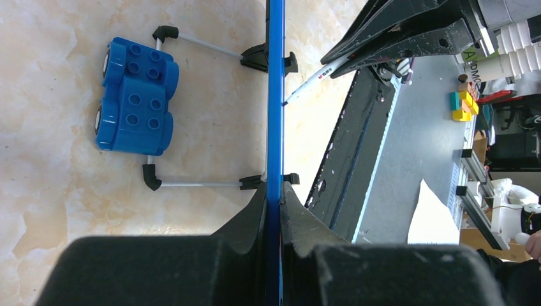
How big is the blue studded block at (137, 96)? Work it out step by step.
True size ≈ 9.3 cm
Edge pixels: (131, 152), (143, 46)
Apparent size = √((143 − 131)² + (152 − 46)²) = 107 px
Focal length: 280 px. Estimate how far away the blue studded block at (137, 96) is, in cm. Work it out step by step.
Depth = focal length × true size / apparent size = 280 × 9.3 / 107 = 24.3 cm
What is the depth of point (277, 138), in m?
0.12
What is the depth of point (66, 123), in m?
0.22
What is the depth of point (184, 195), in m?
0.28
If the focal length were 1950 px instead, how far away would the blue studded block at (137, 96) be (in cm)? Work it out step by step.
Depth = focal length × true size / apparent size = 1950 × 9.3 / 107 = 169.5 cm
